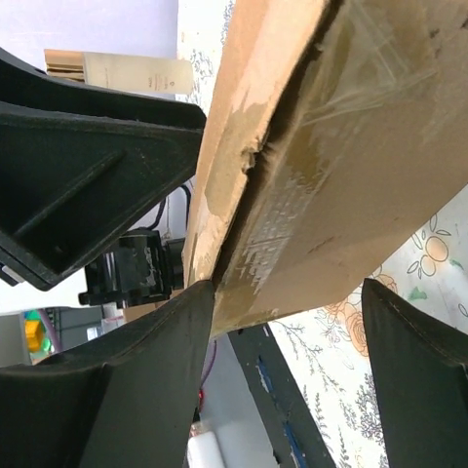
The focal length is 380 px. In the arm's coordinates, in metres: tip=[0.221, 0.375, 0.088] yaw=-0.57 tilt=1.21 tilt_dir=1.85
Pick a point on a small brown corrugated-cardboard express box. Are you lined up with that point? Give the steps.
Small brown corrugated-cardboard express box: at (359, 111)
Spot straight below the gripper: (422, 265)
Gap right in the picture ≈ 0.050 m, after correcting for the viewing angle (in raw pixels, the point is left of the landing spot)
Gap up in the picture ≈ 0.059 m
Picture right, in the arm's axes = (cos(yaw), sin(yaw)) = (cos(-0.57), sin(-0.57)) = (0.842, -0.540)
Picture up, in the arm's axes = (-sin(yaw), cos(yaw)) = (0.540, 0.842)
Move = gap right × picture right + gap up × picture up = 0.050 × (0.842, -0.540) + 0.059 × (0.540, 0.842) = (0.074, 0.023) m
Goal = tip + move = (0.221, 0.375) + (0.074, 0.023) = (0.295, 0.398) m
Length of the move = √(0.074² + 0.023²) = 0.077 m
Lined up (within 0.02 m)? 0.077 ≥ 0.02, so no
